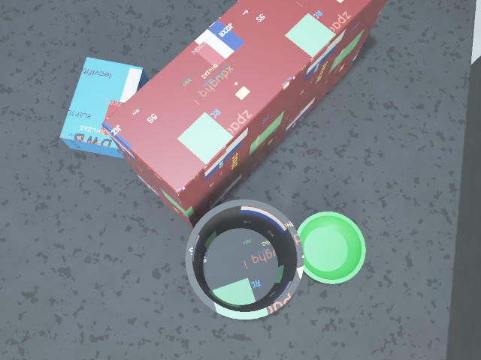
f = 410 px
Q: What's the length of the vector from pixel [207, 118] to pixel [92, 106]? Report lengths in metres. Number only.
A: 0.16
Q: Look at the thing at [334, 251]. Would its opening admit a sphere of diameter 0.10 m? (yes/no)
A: no
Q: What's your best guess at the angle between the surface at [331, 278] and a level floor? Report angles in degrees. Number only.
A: 63
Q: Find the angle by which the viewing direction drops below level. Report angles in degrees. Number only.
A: 74
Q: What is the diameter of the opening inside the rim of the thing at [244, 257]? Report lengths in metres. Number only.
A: 0.07
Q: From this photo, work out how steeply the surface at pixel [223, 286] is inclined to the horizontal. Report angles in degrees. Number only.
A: 0
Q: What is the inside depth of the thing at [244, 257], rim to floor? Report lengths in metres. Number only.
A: 0.08
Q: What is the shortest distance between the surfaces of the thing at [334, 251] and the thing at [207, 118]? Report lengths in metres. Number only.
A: 0.07
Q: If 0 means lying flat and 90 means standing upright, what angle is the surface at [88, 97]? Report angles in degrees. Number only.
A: 0
